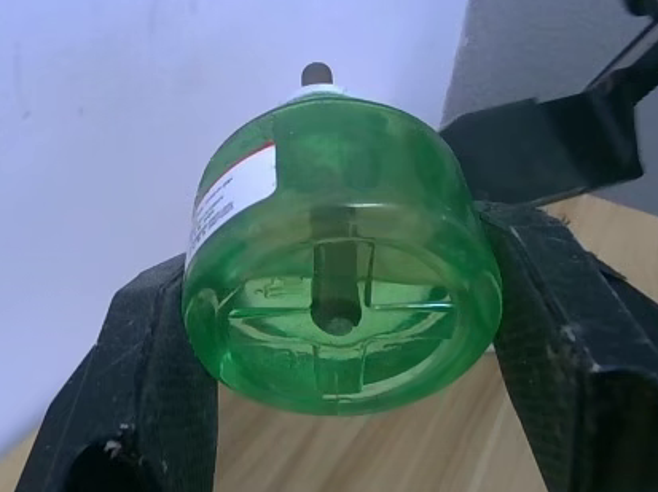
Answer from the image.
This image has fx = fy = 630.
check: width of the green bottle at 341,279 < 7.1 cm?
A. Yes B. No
A. Yes
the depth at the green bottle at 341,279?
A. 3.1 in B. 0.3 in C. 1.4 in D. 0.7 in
A. 3.1 in
